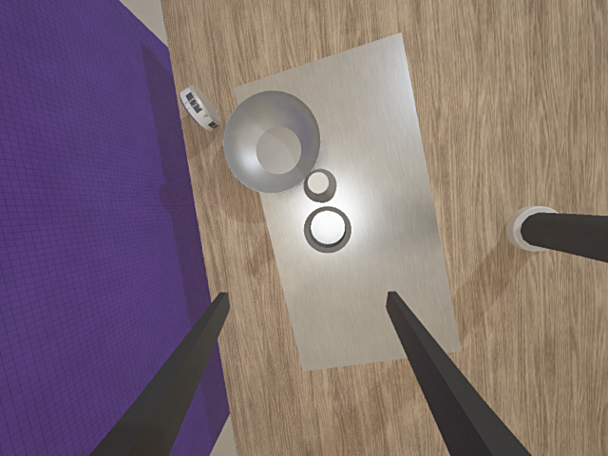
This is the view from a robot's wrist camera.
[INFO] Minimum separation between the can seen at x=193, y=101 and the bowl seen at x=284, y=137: 3.8 cm
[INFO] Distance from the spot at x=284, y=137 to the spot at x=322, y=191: 23.4 cm
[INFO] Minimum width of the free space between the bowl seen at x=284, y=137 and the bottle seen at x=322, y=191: 0.6 cm
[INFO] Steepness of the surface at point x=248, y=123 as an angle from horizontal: 45 deg
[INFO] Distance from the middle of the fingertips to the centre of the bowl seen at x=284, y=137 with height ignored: 20.5 cm
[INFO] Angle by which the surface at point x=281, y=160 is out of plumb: 90 deg
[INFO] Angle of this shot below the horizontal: 81 deg
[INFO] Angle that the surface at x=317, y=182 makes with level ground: 0 deg
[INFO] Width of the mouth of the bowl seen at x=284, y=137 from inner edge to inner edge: 19.4 cm
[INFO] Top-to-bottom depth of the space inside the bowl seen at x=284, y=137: 6.2 cm
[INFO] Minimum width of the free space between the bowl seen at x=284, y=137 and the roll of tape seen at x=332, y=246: 5.9 cm
